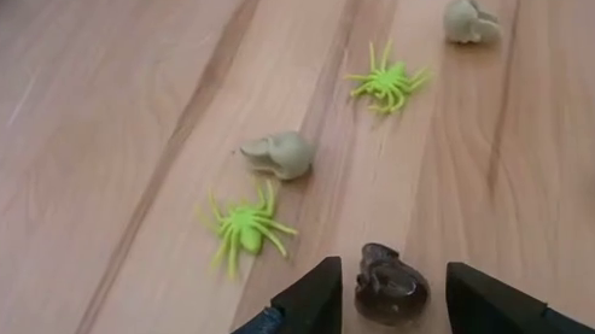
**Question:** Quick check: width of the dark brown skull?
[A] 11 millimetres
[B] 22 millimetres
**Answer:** [B] 22 millimetres

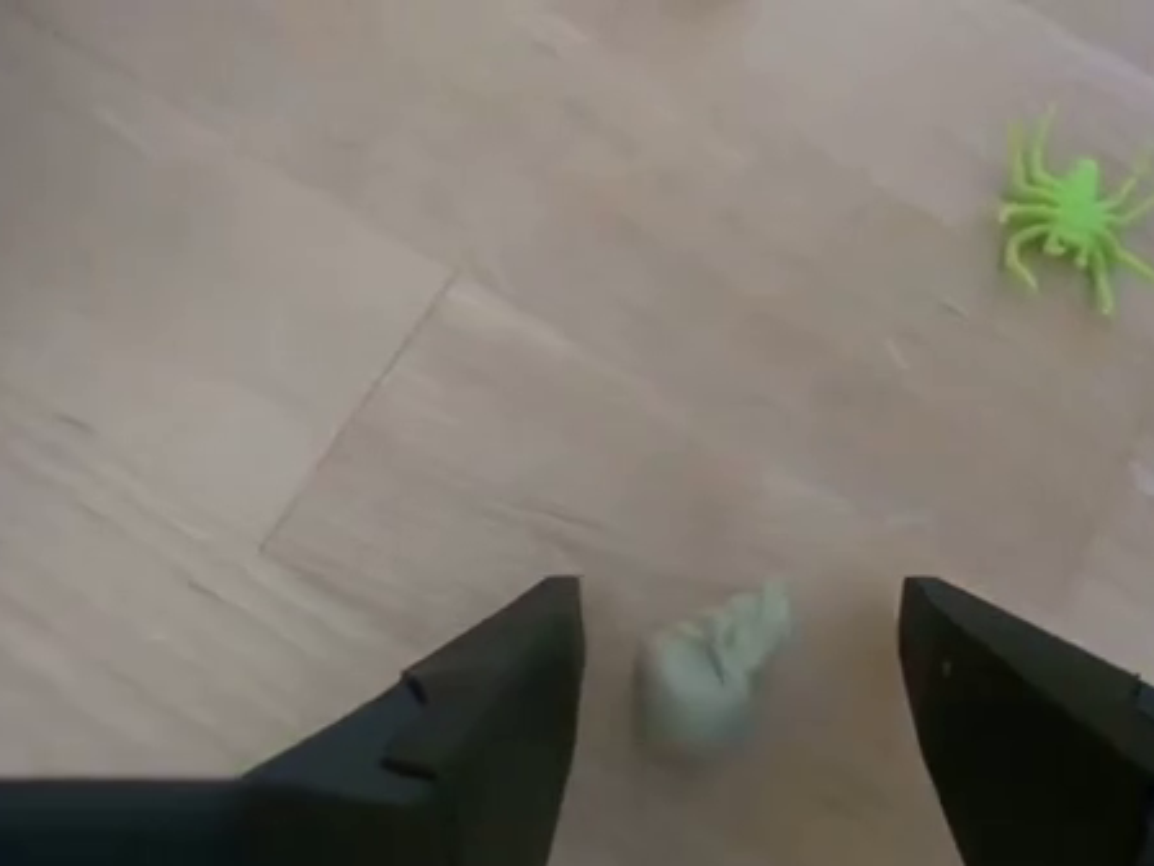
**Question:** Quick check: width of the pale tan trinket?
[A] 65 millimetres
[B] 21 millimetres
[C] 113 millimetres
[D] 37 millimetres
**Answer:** [B] 21 millimetres

